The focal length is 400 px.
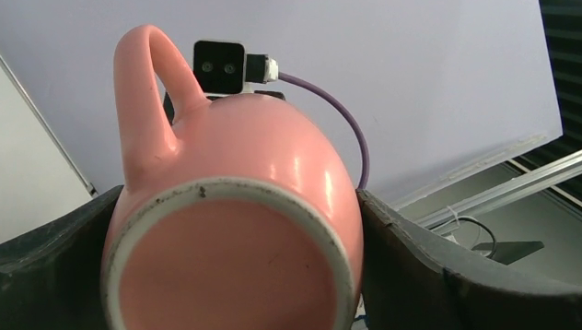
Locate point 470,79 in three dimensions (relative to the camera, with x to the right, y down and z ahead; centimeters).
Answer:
(36.1, -17.3, 82.9)

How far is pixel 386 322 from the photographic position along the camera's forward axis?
11.0cm

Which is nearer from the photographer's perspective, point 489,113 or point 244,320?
point 244,320

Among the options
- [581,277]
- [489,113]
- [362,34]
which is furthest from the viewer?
[581,277]

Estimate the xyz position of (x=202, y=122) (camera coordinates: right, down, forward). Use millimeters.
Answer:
(-25, -12, 109)

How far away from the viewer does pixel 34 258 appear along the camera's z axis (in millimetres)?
77

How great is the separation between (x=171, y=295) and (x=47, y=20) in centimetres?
72.8

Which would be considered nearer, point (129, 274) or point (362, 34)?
point (129, 274)

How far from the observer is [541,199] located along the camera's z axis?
3389 mm

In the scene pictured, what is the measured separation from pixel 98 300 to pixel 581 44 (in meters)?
2.89

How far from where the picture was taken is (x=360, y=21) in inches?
29.21

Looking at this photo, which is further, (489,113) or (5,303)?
(489,113)

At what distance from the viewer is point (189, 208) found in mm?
86

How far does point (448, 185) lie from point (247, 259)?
92.0 centimetres

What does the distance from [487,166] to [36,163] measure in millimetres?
894

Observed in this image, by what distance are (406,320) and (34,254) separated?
0.275 ft

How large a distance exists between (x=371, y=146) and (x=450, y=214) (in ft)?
0.67

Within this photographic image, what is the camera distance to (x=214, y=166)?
0.09m

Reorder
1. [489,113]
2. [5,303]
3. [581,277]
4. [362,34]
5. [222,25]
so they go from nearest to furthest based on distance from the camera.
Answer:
[5,303]
[222,25]
[362,34]
[489,113]
[581,277]

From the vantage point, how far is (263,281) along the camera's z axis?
0.09 meters

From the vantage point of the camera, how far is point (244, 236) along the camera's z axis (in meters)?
0.09

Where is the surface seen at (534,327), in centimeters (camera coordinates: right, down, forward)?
(3.1, 2.1, 5.5)

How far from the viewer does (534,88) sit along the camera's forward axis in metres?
0.86
